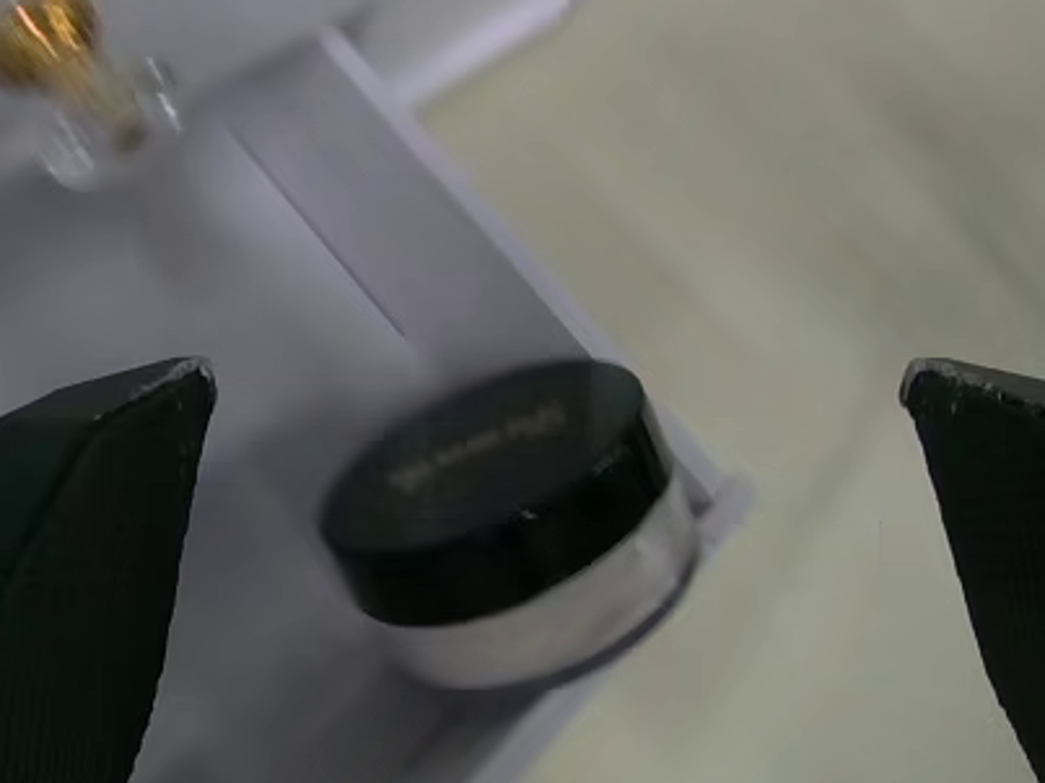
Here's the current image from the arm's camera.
(1) 3.6 inches of clearance, enough for the round compact at 514,535?
Solution: Yes.
(2) What's the camera depth reading for the round compact at 514,535? [inches] Just the number.
Solution: 5.5
